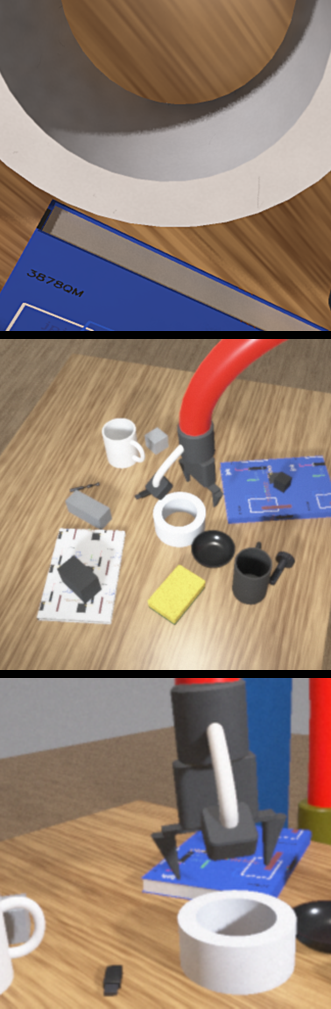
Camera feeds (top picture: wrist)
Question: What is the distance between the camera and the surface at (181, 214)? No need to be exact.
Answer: roughly 113 millimetres

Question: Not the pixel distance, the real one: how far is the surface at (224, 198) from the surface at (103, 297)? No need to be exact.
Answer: roughly 103 millimetres

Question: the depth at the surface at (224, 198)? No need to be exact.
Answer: roughly 108 millimetres

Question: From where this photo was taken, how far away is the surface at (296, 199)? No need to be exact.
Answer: roughly 165 millimetres

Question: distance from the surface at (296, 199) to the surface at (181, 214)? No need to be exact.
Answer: roughly 73 millimetres

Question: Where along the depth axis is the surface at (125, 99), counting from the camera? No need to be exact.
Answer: roughly 140 millimetres

